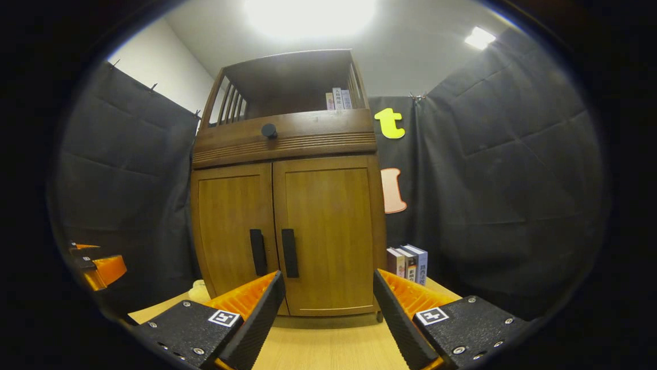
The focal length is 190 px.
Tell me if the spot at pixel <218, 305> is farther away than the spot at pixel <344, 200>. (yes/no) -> No
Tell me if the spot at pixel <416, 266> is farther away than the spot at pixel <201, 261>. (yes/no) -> Yes
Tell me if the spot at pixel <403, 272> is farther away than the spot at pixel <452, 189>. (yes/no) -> No
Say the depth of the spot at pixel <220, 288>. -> The spot at pixel <220, 288> sits about 0.417 m away.
